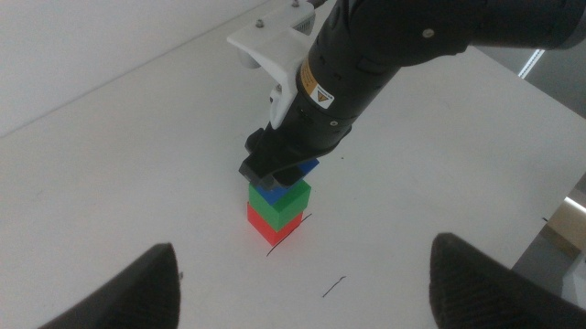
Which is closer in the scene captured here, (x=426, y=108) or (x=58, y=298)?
(x=58, y=298)

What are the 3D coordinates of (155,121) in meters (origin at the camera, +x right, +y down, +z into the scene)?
(-0.217, -0.070, 0.633)

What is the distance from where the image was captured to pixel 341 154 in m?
0.62

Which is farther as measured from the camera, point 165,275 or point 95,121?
point 95,121

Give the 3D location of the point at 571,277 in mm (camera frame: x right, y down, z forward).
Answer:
(349, 141, 528)

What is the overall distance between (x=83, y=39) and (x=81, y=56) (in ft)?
0.09

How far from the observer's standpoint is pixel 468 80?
719mm

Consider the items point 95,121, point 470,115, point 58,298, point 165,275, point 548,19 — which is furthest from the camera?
point 470,115

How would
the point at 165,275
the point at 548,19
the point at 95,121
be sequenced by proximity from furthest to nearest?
1. the point at 95,121
2. the point at 548,19
3. the point at 165,275

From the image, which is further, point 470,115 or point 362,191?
point 470,115

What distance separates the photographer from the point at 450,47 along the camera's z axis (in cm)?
21.5

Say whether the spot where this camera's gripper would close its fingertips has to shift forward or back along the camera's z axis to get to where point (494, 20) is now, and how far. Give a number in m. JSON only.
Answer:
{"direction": "forward", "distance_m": 0.082}

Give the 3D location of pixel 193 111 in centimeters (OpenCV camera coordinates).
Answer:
(-16.2, -8.6, 64.8)

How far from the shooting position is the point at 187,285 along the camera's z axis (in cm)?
49.5

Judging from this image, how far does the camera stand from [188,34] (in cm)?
69.7

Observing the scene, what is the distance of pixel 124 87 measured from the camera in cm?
66.8

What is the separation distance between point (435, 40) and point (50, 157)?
22.14 inches

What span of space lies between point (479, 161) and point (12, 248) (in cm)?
64.1

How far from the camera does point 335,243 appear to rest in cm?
53.6

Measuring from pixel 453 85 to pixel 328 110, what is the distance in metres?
0.50

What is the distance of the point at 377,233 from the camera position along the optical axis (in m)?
0.55

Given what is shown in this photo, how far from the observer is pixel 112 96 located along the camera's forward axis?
0.66m

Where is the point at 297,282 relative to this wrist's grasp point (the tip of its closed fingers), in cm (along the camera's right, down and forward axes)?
(-0.4, 11.3, 38.6)

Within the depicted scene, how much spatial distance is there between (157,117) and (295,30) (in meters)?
0.38

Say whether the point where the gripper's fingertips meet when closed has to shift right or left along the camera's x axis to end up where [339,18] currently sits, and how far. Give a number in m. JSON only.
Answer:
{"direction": "right", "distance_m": 0.020}

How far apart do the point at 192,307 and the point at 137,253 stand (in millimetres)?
100

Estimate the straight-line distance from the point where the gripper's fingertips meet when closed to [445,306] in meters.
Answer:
0.04
